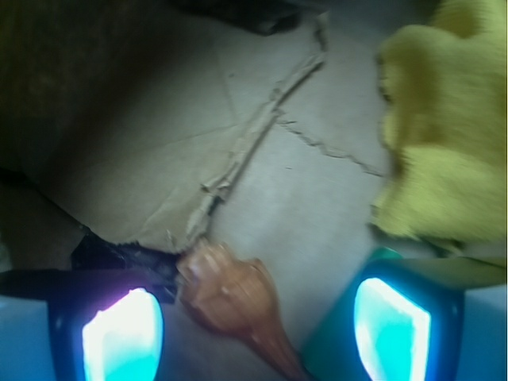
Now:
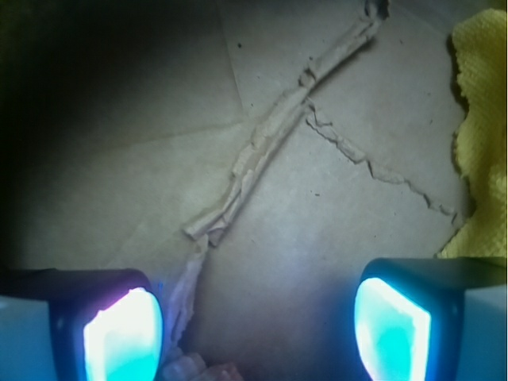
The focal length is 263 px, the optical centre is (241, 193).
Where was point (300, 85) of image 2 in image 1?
[271, 99]
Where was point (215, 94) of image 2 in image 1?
[218, 108]
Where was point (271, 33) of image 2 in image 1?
[252, 65]
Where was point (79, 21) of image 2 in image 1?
[123, 64]
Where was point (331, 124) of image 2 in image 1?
[295, 122]
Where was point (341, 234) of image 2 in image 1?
[306, 192]
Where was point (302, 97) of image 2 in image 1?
[273, 107]
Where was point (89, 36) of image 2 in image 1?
[131, 74]
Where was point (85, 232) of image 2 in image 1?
[139, 200]
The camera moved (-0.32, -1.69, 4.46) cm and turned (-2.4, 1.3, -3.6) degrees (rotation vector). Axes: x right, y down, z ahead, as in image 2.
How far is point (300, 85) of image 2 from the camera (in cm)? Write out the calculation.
Same point in image 1: (271, 99)
Lens distortion: small
With the camera's turn undone = (271, 99) rotated by (2.4, -1.3, 3.6) degrees = (272, 89)
Parallax in x = 272 - 300 = -28 px
Pixels from centre = 272 - 241 = 31 px
Depth = (focal length * move right - pixels from centre * move ahead) / parallax = (263 * (-0.32) - 31 * 4.46) / (-28) = (-84.16 - 138.26) / (-28) = -222.42 / (-28) = 7.9 cm
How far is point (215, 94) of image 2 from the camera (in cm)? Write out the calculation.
Same point in image 1: (218, 108)
Lens distortion: small
With the camera's turn undone = (218, 108) rotated by (2.4, -1.3, 3.6) degrees = (217, 94)
Parallax in x = 217 - 215 = 2 px, too small to triangulate
Depth ~ 8.6 cm
